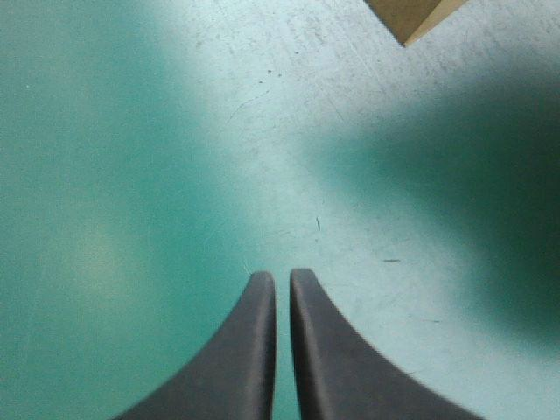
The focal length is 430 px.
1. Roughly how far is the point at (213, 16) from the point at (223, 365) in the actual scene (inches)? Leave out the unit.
16
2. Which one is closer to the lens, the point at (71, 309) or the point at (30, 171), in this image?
point at (71, 309)
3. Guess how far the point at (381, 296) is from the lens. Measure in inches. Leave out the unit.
10
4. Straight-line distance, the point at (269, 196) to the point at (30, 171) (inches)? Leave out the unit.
8
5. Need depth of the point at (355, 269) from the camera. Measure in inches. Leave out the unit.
11
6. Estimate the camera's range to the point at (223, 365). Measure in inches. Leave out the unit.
3
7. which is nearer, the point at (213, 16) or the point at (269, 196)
point at (269, 196)
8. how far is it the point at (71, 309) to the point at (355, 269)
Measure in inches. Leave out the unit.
7
